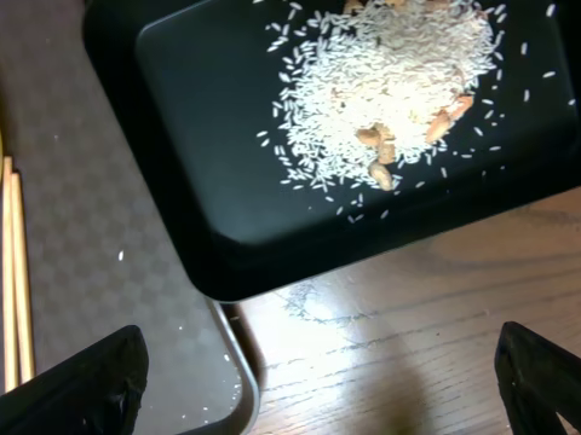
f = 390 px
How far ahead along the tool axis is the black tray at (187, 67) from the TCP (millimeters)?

That'd be 190 mm.

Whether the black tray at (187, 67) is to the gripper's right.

no

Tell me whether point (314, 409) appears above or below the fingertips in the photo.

Point (314, 409) appears below the fingertips in the photo.

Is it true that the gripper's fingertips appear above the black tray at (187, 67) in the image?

No.

